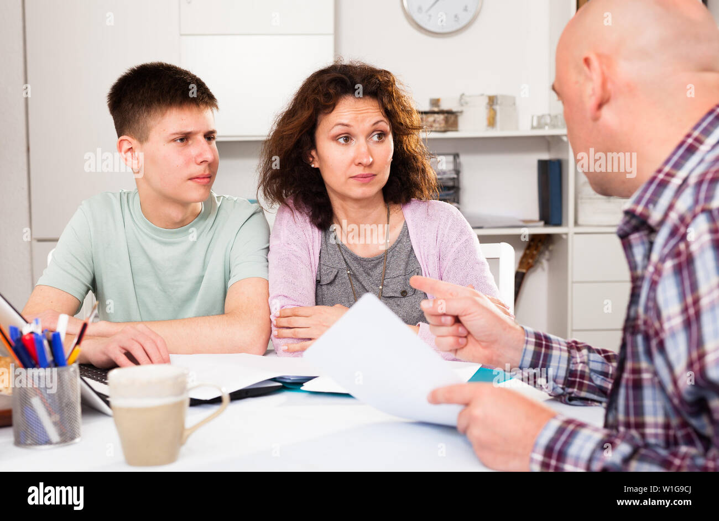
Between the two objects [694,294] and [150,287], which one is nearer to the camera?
[694,294]

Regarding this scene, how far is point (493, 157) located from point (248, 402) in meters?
2.78

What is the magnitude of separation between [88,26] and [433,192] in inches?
76.6

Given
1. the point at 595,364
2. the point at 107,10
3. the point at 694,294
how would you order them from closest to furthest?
the point at 694,294 → the point at 595,364 → the point at 107,10

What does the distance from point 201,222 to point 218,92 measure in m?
1.55

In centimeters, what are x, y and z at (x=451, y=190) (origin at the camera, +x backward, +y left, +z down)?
(-327, -45, -35)

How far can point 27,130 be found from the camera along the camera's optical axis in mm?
3059

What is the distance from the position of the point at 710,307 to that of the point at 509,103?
285 centimetres

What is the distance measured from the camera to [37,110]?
9.82 ft

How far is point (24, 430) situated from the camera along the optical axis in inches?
29.0

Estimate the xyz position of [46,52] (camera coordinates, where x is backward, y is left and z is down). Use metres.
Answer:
(-2.97, 1.41, -0.94)

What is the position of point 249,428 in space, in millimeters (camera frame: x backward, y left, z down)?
(-809, 136, 207)

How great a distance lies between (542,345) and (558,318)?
2518 millimetres

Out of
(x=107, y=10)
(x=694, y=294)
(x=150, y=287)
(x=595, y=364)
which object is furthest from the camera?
(x=107, y=10)

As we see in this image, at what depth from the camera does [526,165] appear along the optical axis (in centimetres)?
347

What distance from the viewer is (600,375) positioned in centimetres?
92

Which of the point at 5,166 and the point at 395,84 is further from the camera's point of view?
the point at 5,166

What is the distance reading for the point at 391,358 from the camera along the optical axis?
71 centimetres

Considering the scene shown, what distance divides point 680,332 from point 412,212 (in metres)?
1.23

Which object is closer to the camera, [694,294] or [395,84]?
[694,294]

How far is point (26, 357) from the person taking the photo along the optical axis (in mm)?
728

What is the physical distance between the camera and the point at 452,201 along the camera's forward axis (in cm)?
329

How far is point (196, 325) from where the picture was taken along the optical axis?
1335mm
